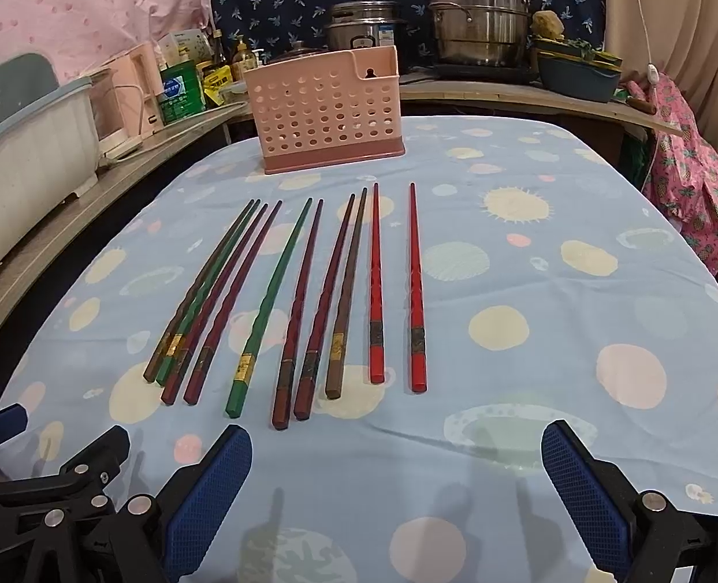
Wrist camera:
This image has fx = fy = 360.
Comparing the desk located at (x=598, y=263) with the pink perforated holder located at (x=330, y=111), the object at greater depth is the pink perforated holder.
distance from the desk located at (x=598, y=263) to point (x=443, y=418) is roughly 0.174 m
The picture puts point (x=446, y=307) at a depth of 0.212 m.
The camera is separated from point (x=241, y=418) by 0.173 m.
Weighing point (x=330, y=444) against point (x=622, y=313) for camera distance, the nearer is point (x=330, y=444).
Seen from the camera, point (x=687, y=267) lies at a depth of 0.205 m.
